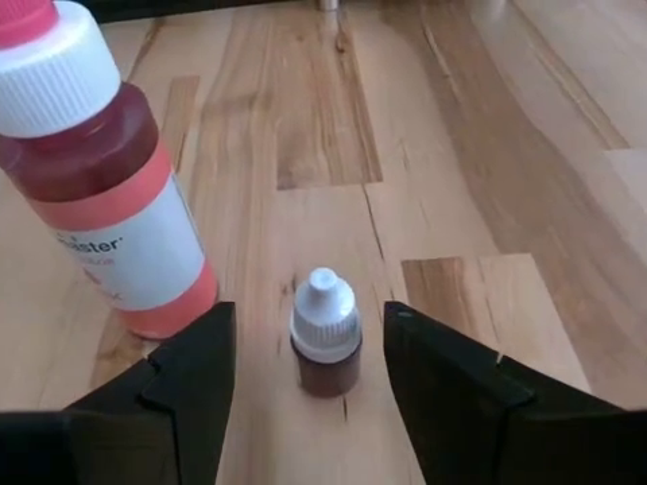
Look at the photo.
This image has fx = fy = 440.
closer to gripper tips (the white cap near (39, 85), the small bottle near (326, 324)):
the small bottle
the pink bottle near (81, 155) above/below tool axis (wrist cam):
up: 42 mm
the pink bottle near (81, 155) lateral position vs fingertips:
left: 48 mm
